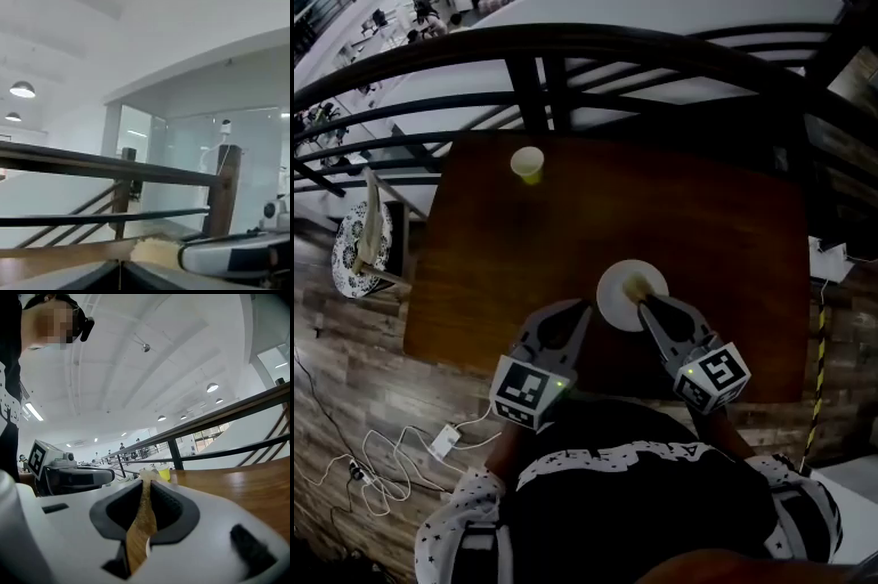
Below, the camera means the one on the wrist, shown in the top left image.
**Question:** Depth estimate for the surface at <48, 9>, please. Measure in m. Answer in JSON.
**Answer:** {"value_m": 2.70}

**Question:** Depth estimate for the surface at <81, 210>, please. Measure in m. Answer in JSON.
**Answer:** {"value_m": 2.07}

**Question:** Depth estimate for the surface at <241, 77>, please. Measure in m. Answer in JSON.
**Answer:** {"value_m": 3.09}

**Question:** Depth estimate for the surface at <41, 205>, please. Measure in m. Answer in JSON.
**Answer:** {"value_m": 1.75}

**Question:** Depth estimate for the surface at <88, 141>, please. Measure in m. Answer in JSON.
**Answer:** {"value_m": 3.70}

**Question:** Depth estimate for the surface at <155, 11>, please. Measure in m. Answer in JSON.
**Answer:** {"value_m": 2.40}

